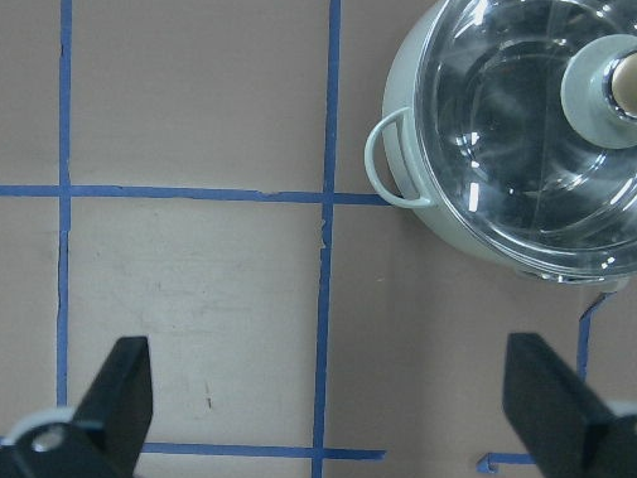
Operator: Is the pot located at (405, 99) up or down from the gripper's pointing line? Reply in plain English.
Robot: It's up.
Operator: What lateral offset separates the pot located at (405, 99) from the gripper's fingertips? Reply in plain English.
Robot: Around 67 mm to the right.
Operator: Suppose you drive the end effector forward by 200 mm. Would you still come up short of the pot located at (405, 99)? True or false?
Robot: True
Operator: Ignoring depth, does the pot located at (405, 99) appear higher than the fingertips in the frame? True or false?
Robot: True.
